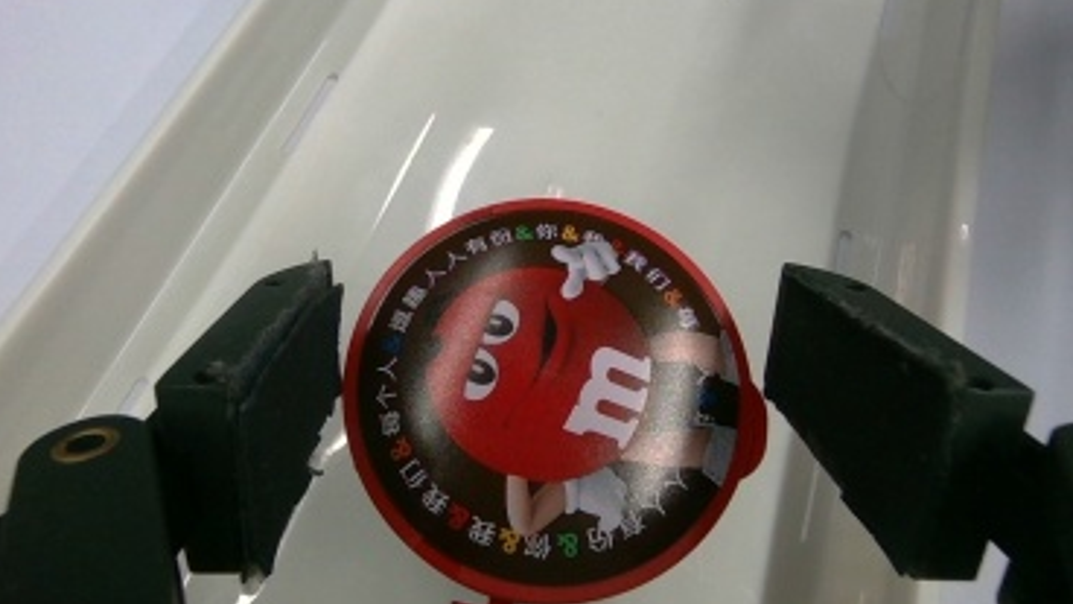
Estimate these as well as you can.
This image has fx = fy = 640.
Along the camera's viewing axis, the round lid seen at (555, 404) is 9.6 cm out.
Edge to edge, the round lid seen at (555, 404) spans 5.7 cm.
